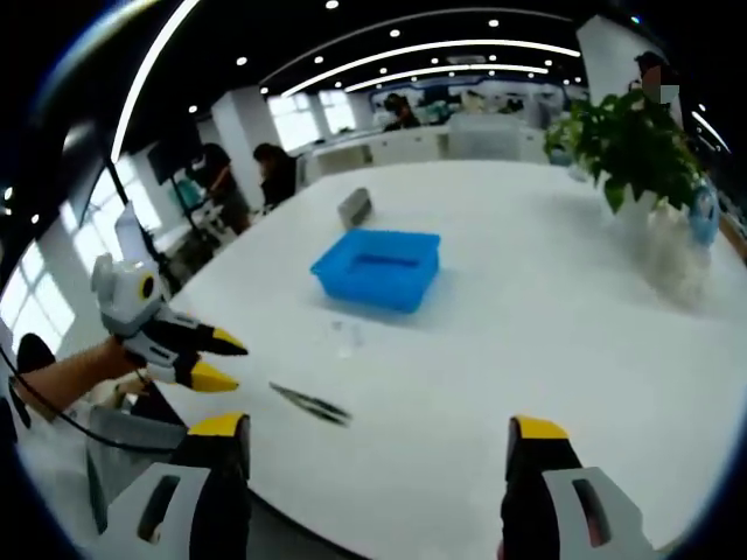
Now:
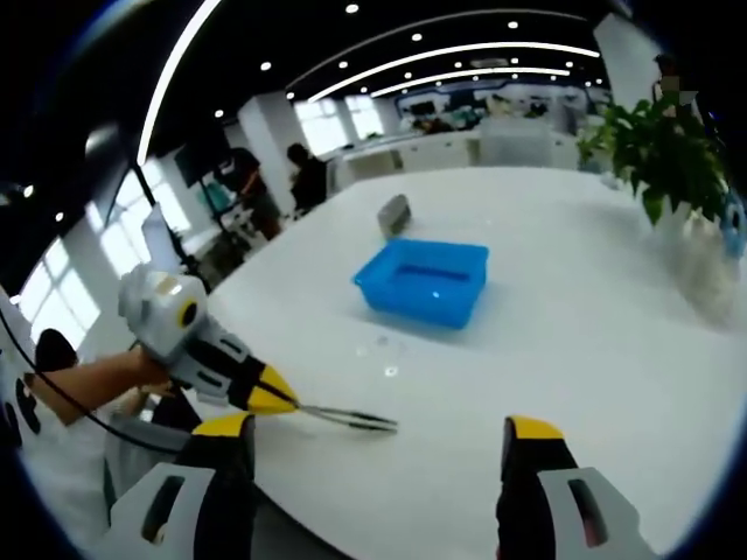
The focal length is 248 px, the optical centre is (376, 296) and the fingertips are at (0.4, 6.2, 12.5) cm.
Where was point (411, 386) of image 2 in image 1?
[365, 369]
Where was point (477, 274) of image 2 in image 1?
[429, 261]
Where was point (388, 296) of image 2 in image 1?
[345, 284]
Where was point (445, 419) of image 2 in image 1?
[397, 400]
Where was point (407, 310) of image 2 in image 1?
[363, 297]
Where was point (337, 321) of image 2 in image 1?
[296, 309]
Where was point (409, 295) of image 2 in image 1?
[365, 283]
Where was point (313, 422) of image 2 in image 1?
[272, 405]
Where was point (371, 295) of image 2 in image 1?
[329, 284]
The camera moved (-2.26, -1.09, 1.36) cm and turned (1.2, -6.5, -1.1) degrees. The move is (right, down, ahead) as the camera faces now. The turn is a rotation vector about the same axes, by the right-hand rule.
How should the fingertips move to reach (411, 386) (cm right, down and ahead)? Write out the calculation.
Same point in image 1: (365, 369)
Lens distortion: too large to triangulate
Depth ~ 25.8 cm
Right of the camera ~ 3.8 cm
Down from the camera ~ 10.0 cm
From the fingertips = (right, down, depth) - fingertips = (3.8, 10.0, 25.8) - (0.4, 6.2, 12.5) = (3.4, 3.8, 13.3) cm
Would the fingertips close on that exact spot? no
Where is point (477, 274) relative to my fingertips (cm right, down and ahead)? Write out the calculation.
Same point in image 1: (429, 261)
Lens distortion: too large to triangulate
Depth ~ 28.7 cm
Right of the camera ~ 12.5 cm
Down from the camera ~ -2.6 cm
From the fingertips = (right, down, depth) - fingertips = (12.5, -2.6, 28.7) - (0.4, 6.2, 12.5) = (12.1, -8.8, 16.2) cm
Would the fingertips close on that exact spot? no
